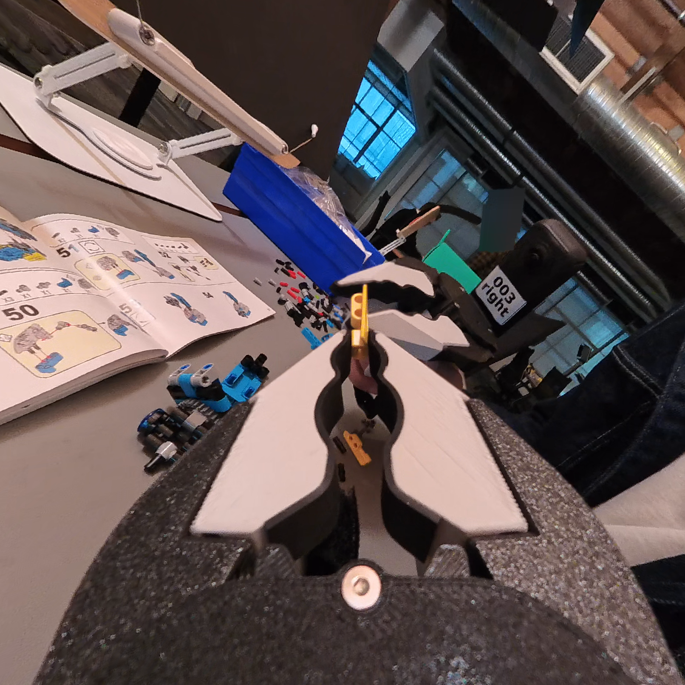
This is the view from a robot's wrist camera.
Input: Report the depth value at pixel (77, 589).
(A) 8 in
(B) 5 in
(C) 3 in
Output: B
Input: does pixel (336, 484) exceed 7 in in distance from the camera
(A) No
(B) Yes
Output: A
Input: distance camera pixel (18, 450)
(A) 3 in
(B) 13 in
(C) 28 in
(D) 6 in
Output: D
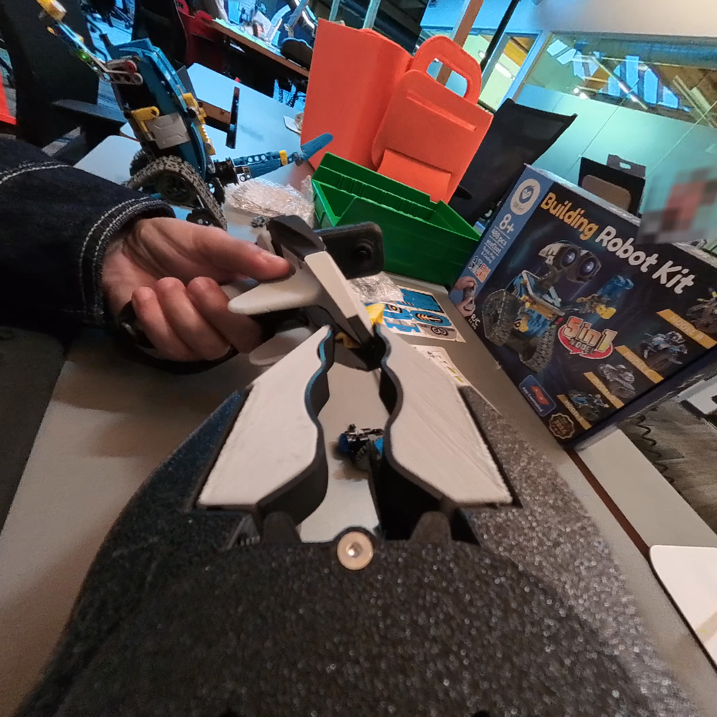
Input: Report the depth value at pixel (627, 121).
(A) 135 in
(B) 69 in
Output: A
Input: does pixel (716, 514) exceed 30 in in distance from the camera
(A) No
(B) Yes
Output: B
Input: distance camera pixel (522, 385)
(A) 12 in
(B) 17 in
(C) 24 in
Output: B
